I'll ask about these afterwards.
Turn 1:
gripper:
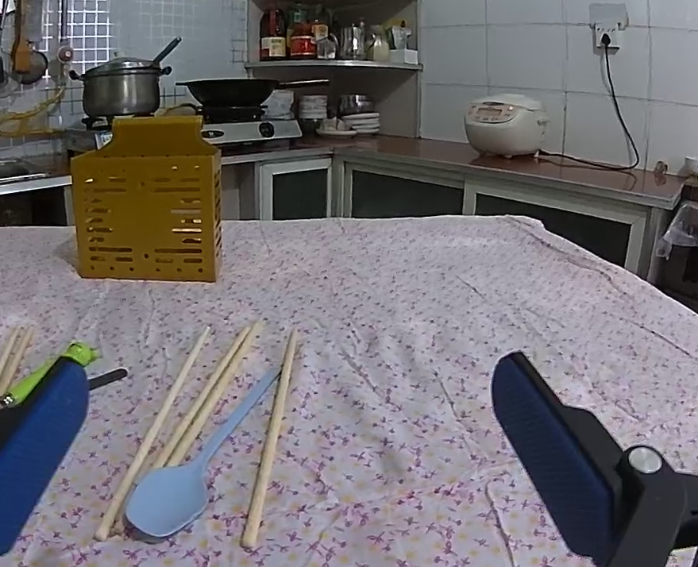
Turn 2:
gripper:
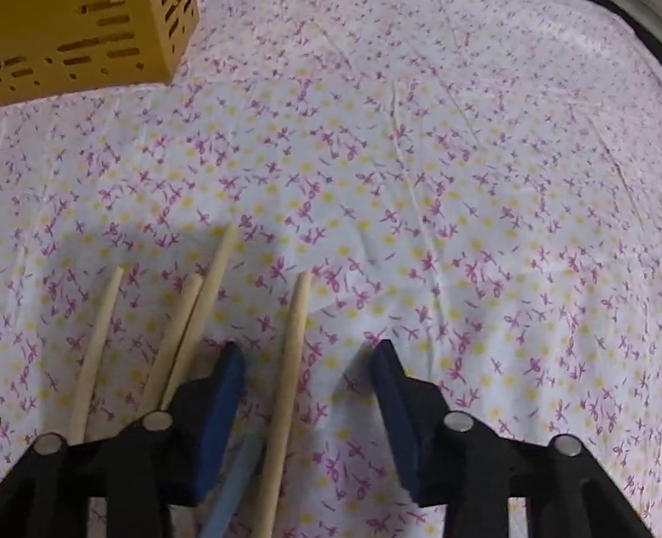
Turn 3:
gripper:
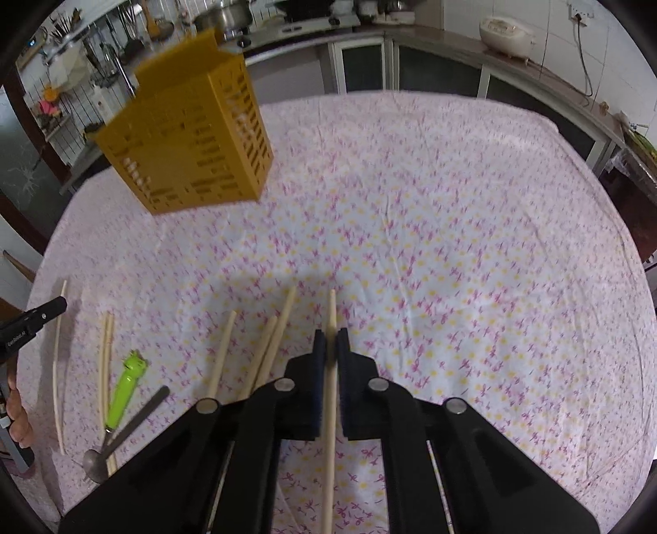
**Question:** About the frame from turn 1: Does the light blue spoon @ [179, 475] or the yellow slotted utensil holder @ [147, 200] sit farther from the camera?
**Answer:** the yellow slotted utensil holder

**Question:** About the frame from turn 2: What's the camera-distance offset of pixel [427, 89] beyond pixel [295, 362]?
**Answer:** 6.0 centimeters

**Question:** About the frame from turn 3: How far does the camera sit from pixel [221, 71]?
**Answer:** 13.2 centimeters

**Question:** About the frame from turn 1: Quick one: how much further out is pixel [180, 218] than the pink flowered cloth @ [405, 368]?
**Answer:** 10.6 centimeters

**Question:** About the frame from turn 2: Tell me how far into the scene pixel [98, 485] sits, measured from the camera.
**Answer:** 6.2 centimeters

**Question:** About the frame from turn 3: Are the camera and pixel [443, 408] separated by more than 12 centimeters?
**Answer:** no

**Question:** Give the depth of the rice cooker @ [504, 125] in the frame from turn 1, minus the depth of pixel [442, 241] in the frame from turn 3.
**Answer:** 123.4 centimeters

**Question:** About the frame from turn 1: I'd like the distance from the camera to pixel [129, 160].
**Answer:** 43.6 centimeters

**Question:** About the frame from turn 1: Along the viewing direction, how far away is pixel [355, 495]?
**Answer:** 23.7 centimeters

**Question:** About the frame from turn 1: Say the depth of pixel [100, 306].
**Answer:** 40.8 centimeters

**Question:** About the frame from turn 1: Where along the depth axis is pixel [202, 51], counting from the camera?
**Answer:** 176.3 centimeters

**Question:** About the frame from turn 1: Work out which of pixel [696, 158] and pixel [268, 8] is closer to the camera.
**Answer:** pixel [696, 158]

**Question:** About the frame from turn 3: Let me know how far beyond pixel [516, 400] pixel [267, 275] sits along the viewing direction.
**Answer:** 7.0 centimeters

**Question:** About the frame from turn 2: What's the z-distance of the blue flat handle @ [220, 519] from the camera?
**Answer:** 10.1 centimeters

